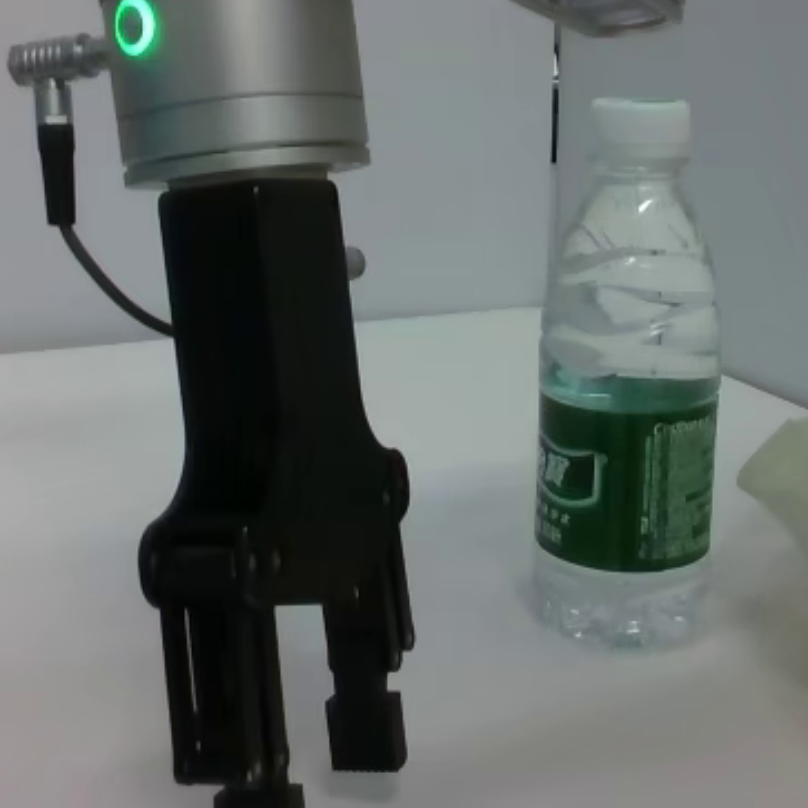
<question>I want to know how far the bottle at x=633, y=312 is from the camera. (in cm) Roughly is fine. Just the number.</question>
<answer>42</answer>
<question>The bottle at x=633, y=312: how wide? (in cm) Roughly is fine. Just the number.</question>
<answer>6</answer>
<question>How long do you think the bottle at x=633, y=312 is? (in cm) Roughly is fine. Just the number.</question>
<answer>18</answer>
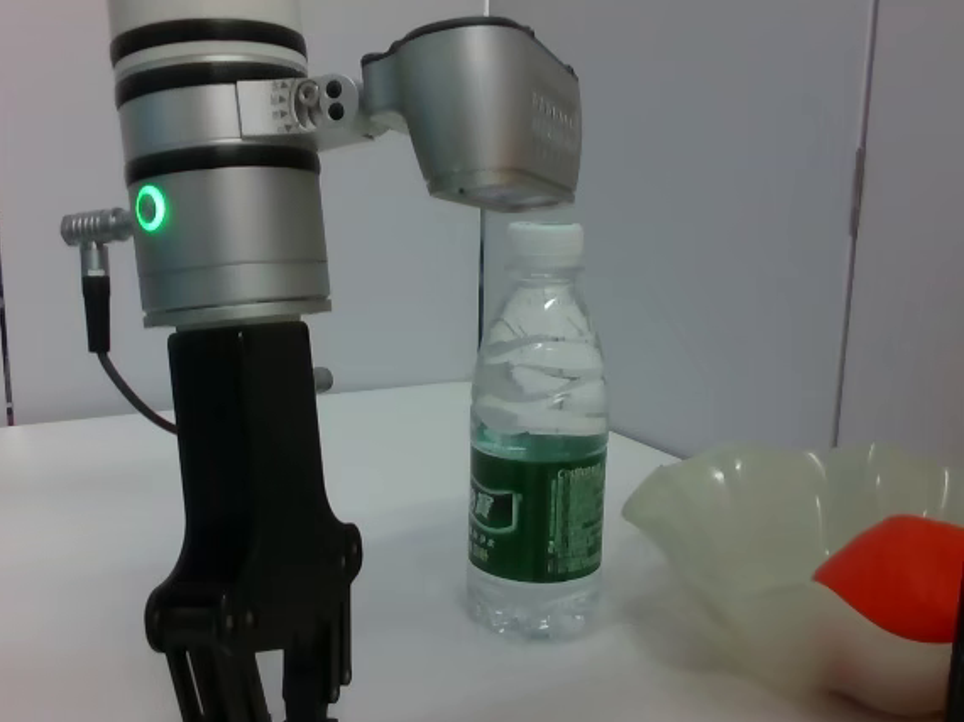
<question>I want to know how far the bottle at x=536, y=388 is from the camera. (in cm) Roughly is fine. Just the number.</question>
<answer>42</answer>
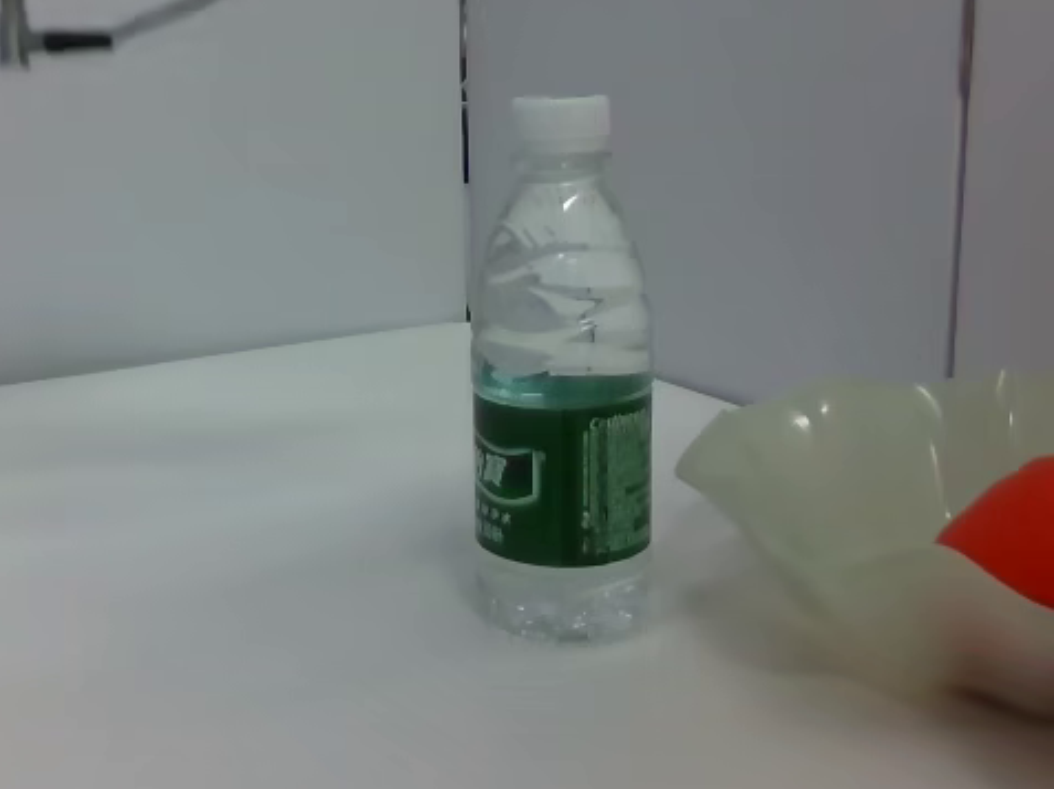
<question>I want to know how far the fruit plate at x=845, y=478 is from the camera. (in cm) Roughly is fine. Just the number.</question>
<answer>51</answer>
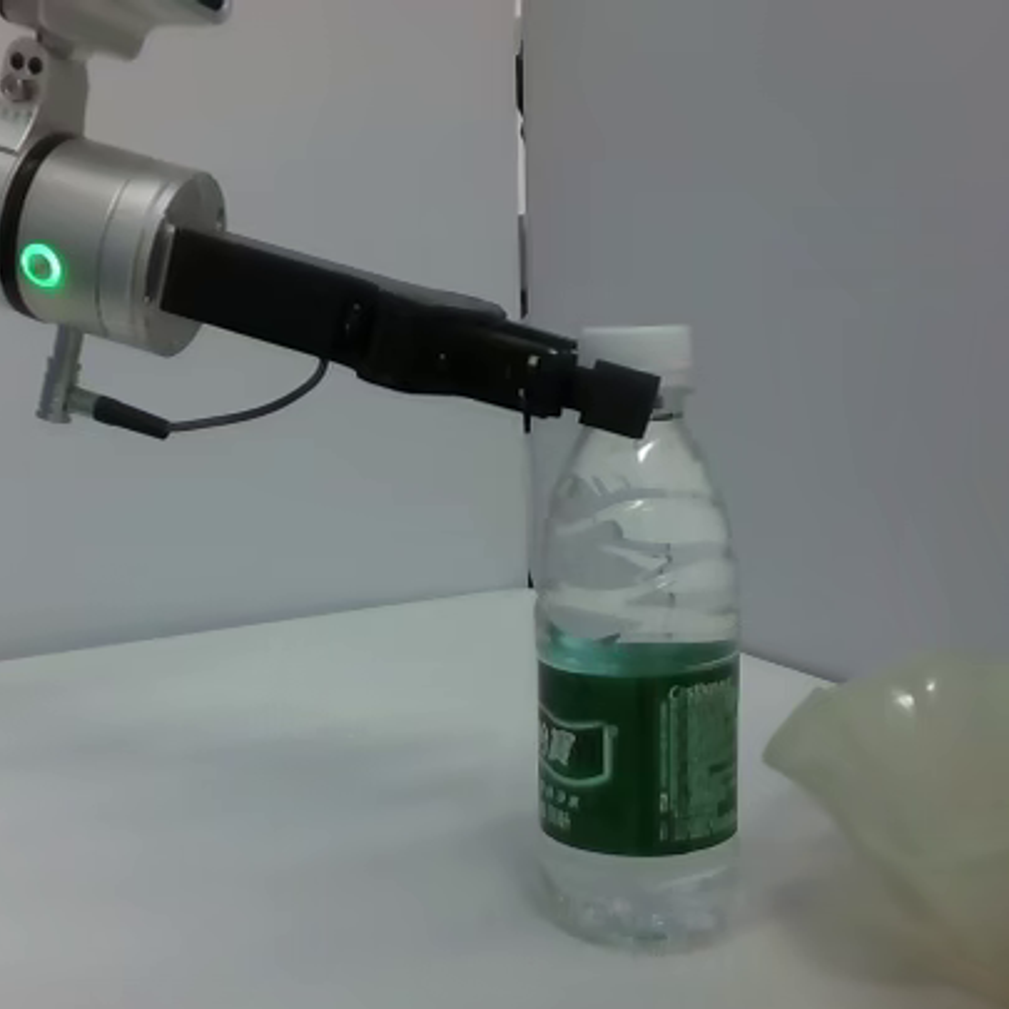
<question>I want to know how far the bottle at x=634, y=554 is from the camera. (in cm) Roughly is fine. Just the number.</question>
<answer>42</answer>
